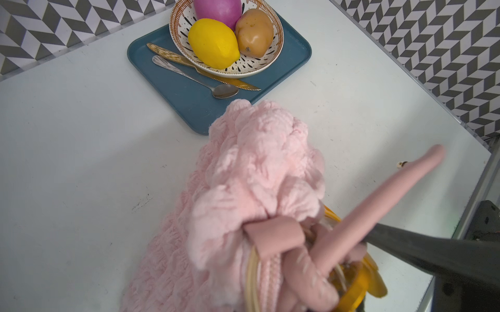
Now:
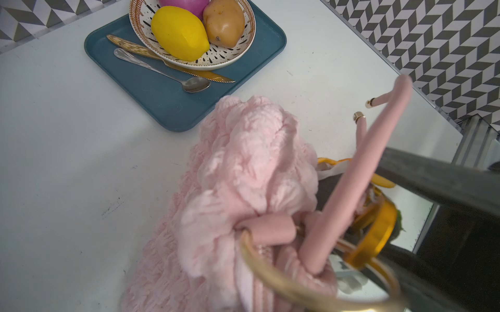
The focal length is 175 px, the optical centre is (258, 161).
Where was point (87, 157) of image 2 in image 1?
[124, 154]
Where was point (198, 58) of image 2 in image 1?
[228, 66]
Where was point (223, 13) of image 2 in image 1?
[254, 26]
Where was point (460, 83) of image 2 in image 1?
[489, 100]
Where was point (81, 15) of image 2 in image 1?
[124, 25]
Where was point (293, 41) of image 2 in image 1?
[317, 53]
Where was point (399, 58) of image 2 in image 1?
[423, 72]
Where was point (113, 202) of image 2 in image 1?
[144, 198]
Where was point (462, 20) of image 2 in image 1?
[493, 37]
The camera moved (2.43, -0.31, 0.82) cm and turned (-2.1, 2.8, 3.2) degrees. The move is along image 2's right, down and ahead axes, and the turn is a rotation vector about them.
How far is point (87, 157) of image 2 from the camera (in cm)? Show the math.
In image 1: (124, 154)
Lens distortion: small
Without the rotation = (124, 154) rotated by (2.1, -2.8, -3.2) degrees = (109, 155)
Parallax in x = 109 − 87 = 22 px
Pixels from centre = 109 − 258 = -149 px
Depth = (focal length × move right − pixels from centre × move ahead) / parallax = (175 × 2.43 − (-149) × 0.82) / 22 = (425.25 − (-122.18)) / 22 = 547.43 / 22 = 24.9 cm
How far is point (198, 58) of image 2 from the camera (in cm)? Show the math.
In image 1: (228, 66)
Lens distortion: small, but non-square pixels can throw off triangulation
Estimated depth ≈ 30.7 cm
